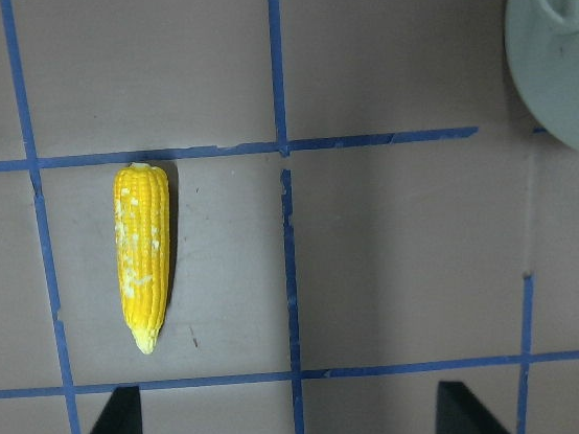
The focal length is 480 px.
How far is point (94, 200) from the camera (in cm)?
46.6
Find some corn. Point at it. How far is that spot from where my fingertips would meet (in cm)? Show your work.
Where the fingertips would meet: pixel (285, 395), depth: about 16.0 cm
Corn: pixel (141, 183), depth: about 42.1 cm
Ahead = object depth - fingertip depth = 42.1 - 16.0 = 26.1 cm
Right of the fingertips: about -10.4 cm
Down from the fingertips: about -9.0 cm
Distance = sqrt(ahead^2 + right^2 + down^2) = sqrt(26.1^2 + (-10.4)^2 + (-9.0)^2) = 29.5 cm
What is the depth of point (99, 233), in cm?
47.3
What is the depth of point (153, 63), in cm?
43.9
